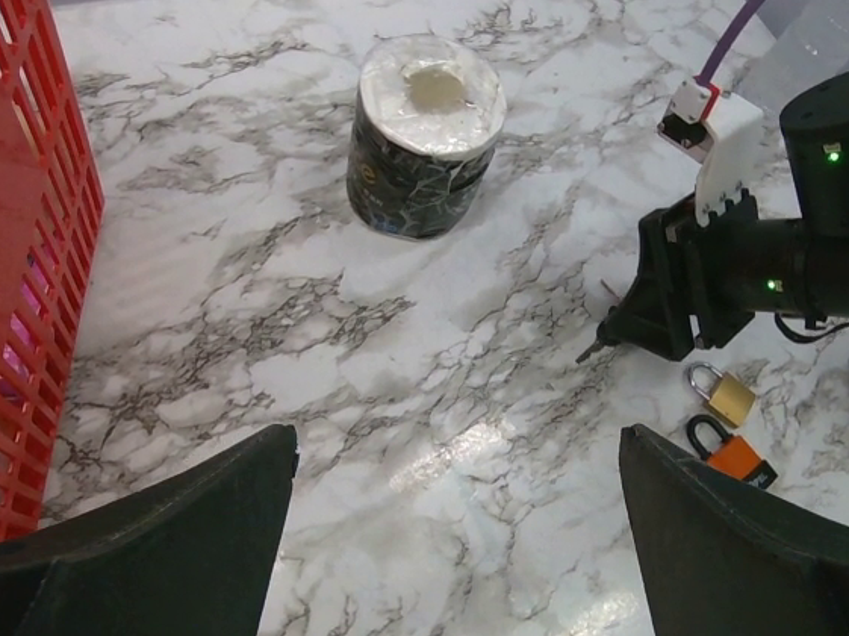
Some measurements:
Prompt: What size is the brass padlock located at (727, 399) along its longest edge?
Response: ~5.9 cm

Prompt: Give me the range from the camera to the orange-and-black padlock located at (734, 456).
Response: ~44.3 cm

